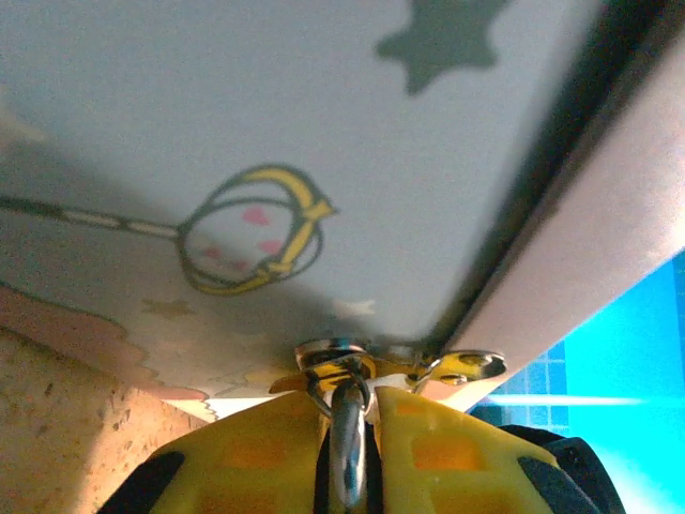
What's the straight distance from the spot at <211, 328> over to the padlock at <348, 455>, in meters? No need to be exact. About 0.03 m.
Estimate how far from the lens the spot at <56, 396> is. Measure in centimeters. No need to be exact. About 7 cm.
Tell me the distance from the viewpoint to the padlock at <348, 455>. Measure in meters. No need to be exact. About 0.06 m.
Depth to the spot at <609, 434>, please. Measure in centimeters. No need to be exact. About 69 cm.
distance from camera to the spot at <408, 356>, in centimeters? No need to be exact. About 8 cm.
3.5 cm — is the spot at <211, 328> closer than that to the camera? No.
